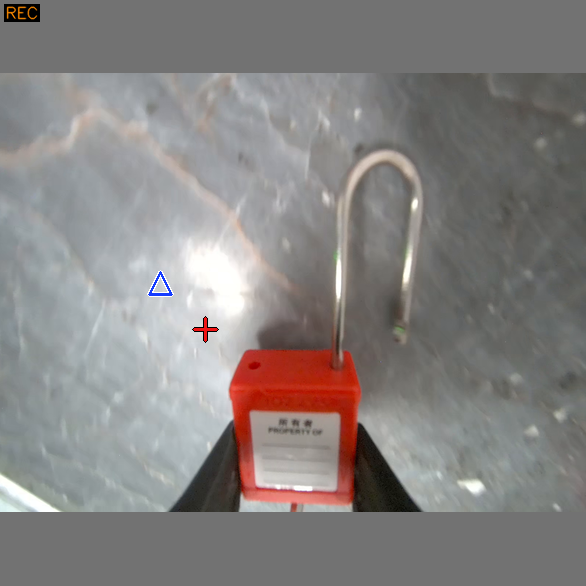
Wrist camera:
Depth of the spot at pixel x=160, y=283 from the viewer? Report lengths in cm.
Its depth is about 9.1cm.
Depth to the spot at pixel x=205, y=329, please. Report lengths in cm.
9.7cm, roughly.
